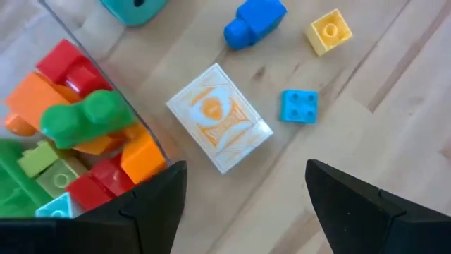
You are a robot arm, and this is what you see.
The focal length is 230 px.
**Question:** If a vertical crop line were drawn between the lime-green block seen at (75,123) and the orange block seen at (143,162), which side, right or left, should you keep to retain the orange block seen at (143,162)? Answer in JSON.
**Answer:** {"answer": "right"}

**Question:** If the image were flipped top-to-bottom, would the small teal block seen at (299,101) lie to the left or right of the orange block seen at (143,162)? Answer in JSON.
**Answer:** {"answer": "right"}

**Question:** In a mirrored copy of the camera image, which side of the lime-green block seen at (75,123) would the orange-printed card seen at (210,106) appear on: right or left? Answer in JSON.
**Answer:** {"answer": "left"}

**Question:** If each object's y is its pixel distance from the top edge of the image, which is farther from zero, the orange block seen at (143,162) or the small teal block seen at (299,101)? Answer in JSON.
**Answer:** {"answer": "the orange block"}

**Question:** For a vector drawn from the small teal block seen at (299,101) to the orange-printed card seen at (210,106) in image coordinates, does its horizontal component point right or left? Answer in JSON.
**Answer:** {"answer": "left"}

